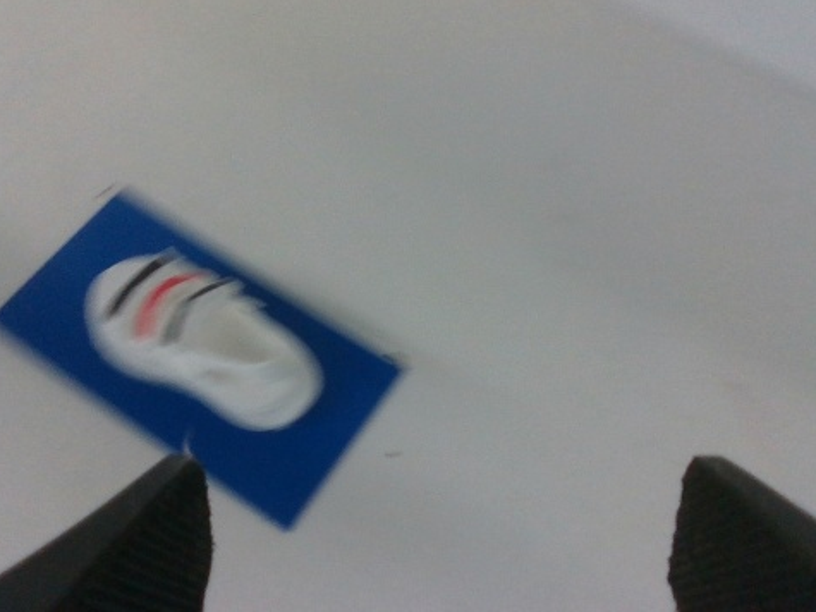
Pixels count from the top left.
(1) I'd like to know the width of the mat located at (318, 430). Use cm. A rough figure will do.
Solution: 10
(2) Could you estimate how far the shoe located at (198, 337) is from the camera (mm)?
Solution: 357
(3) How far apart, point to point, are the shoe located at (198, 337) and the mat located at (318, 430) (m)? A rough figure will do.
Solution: 0.08
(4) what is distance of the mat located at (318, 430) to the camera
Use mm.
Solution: 383
